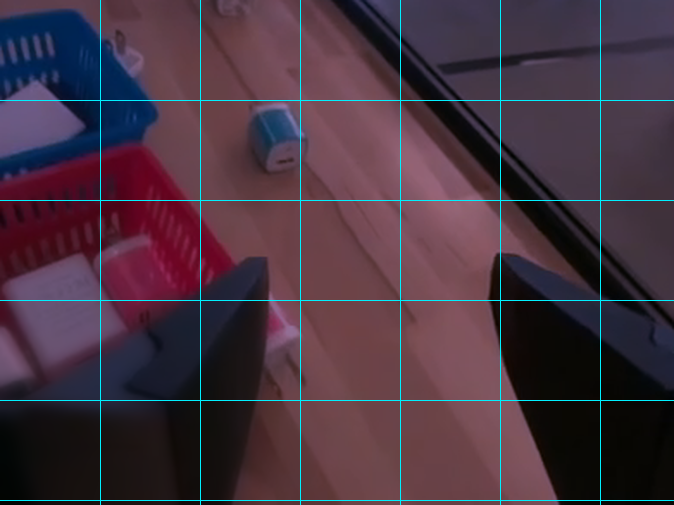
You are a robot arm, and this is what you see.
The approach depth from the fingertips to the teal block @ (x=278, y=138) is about 24.2 cm.
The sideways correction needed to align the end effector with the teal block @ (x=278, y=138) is 4.8 cm left.
